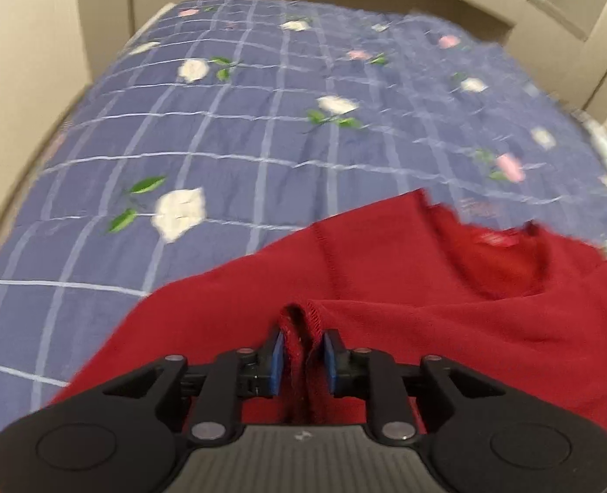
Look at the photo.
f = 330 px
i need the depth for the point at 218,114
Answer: 315 mm
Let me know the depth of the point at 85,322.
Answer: 175 mm
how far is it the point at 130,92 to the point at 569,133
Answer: 835 mm
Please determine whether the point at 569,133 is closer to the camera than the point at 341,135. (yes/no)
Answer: No
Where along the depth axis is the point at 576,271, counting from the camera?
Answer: 273 mm
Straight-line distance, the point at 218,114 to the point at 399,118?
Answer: 223 mm
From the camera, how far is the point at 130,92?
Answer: 324 mm
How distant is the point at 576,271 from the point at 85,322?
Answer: 470 mm
